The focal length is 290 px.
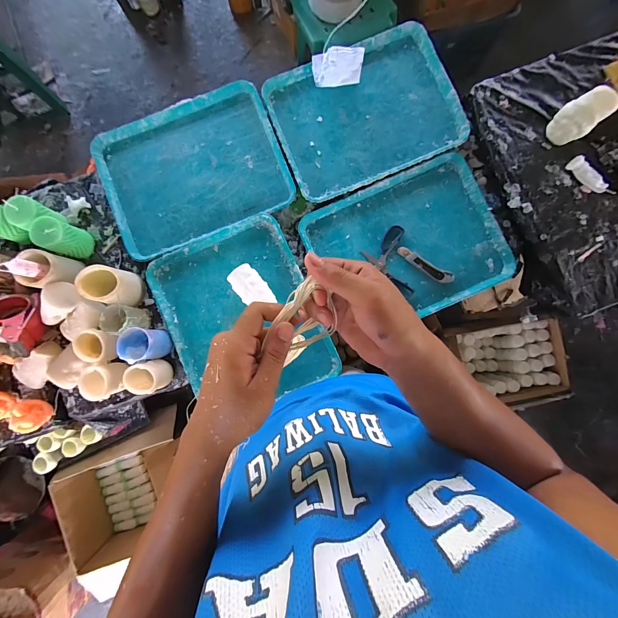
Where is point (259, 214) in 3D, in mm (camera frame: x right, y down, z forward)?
(-120, -230, 703)

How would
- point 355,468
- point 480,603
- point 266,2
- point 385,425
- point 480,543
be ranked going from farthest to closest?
point 266,2, point 385,425, point 355,468, point 480,543, point 480,603

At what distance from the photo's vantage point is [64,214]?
72.2 cm

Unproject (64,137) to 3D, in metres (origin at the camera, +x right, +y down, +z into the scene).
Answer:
(-1.260, -0.883, 1.486)

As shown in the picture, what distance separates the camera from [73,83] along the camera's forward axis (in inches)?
59.09

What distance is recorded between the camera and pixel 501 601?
167 mm

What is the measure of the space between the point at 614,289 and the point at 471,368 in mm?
686

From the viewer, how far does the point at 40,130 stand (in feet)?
4.856

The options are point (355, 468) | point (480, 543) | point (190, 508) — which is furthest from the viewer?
point (355, 468)

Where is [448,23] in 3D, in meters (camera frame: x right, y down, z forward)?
(0.576, -1.182, 1.192)

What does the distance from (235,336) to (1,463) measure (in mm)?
1588

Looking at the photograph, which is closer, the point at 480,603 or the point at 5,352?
the point at 480,603

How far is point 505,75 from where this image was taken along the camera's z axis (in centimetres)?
67.2

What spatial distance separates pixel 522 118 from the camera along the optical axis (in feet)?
2.220

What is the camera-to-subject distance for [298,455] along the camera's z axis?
331 millimetres

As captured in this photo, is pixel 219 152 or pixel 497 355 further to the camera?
pixel 497 355

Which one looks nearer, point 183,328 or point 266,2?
point 183,328

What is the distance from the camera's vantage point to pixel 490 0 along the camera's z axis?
111.5 cm

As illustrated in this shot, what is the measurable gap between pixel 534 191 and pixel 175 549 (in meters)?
0.896

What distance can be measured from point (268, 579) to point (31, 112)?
7.248 ft

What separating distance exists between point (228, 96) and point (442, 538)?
3.034 feet

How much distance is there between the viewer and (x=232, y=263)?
2.333 feet

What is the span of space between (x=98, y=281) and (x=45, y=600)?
45.53 inches
